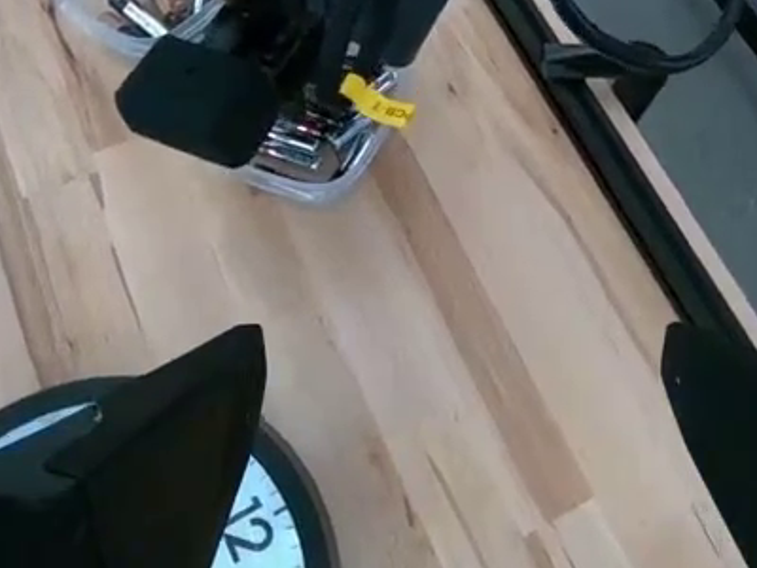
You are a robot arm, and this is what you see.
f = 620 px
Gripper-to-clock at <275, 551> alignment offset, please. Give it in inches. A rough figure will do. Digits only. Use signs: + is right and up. [-3, -6]
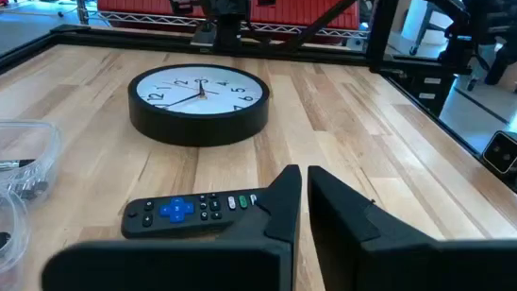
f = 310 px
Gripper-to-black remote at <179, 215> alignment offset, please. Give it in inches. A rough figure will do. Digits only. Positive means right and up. [-4, -4]
